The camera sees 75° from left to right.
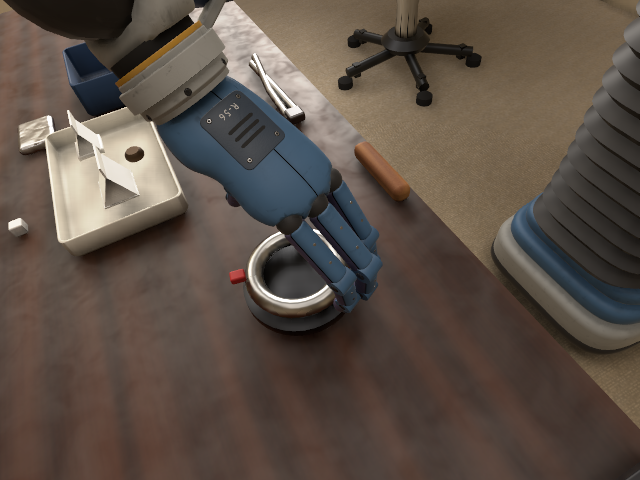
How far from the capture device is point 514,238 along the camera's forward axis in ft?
3.75

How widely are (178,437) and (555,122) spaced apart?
177.1cm

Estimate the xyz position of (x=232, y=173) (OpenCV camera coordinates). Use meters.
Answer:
(-0.050, -0.038, 0.241)

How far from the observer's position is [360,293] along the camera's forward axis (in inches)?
12.47

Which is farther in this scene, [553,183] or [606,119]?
[553,183]

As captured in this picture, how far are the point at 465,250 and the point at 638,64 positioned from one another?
1.876 feet

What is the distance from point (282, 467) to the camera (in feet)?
1.06

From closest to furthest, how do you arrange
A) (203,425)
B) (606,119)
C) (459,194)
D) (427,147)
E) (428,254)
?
(203,425)
(428,254)
(606,119)
(459,194)
(427,147)

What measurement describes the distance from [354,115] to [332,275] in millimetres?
1621

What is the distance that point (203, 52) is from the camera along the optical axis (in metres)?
0.22

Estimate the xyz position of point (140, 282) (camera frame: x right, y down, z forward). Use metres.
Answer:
(-0.191, 0.045, 0.445)

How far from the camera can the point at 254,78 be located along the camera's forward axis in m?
0.67

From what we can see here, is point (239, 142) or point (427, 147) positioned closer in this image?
point (239, 142)

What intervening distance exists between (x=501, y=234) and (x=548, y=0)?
178.5cm

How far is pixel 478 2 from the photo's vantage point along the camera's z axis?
2293mm

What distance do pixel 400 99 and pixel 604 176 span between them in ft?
3.63

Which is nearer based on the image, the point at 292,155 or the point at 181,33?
the point at 181,33

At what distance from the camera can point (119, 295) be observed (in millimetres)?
438

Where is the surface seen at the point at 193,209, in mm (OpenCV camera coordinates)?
(-152, -37, 504)

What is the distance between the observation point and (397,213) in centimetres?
46.9

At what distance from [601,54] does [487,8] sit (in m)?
0.65

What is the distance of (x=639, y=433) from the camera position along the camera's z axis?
1.034 ft

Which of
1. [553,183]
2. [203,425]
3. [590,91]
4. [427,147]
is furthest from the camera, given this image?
[590,91]
